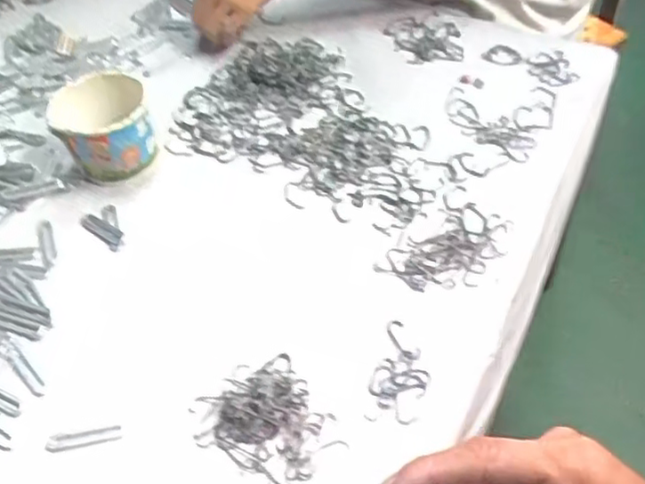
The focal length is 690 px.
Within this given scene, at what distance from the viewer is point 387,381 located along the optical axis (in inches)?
20.24

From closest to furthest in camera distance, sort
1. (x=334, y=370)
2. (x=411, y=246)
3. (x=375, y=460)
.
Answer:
(x=375, y=460), (x=334, y=370), (x=411, y=246)

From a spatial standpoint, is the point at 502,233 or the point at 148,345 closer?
the point at 148,345

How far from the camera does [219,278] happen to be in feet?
1.955

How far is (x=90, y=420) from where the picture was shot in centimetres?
51.0

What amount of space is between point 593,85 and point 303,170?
1.153 ft

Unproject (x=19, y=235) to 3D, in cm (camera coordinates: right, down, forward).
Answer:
(-28.5, -0.6, 64.0)

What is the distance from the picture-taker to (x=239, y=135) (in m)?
0.712

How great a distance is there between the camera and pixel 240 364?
52.3cm

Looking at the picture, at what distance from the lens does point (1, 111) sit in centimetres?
75.6

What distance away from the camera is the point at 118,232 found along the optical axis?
24.81 inches

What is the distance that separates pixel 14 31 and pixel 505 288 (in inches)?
27.31

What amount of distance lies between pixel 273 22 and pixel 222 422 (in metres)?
0.535

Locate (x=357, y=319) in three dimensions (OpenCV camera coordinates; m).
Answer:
(0.028, 0.062, 0.551)

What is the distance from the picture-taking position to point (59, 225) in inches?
25.31

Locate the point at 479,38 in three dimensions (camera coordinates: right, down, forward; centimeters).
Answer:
(18.3, -23.6, 80.4)

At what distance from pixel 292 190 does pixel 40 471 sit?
1.053ft

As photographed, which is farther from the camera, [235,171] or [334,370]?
[235,171]

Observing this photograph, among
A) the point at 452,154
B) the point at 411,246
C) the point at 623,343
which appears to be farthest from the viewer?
the point at 623,343

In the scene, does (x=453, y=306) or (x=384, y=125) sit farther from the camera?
(x=384, y=125)

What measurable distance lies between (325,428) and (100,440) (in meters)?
0.164

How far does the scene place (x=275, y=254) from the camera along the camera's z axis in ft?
1.983

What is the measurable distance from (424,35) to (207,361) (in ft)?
1.582
